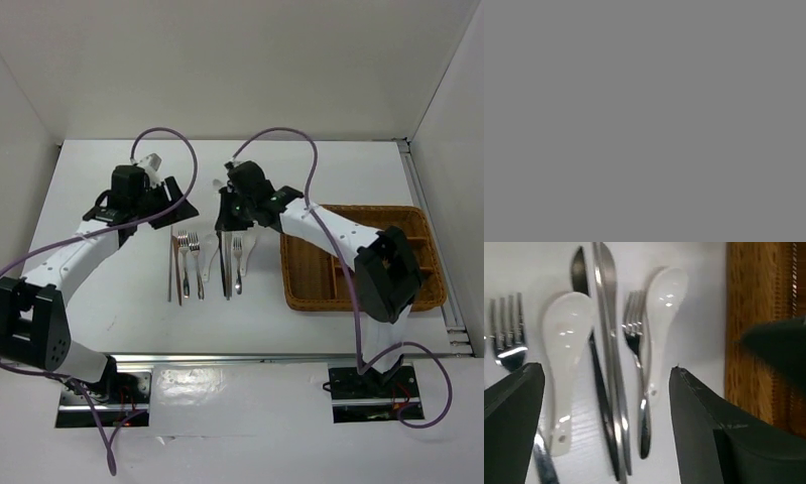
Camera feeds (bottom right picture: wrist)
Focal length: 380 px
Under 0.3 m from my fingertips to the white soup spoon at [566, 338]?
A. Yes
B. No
A.
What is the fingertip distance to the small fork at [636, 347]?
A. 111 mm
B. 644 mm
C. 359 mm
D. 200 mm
D.
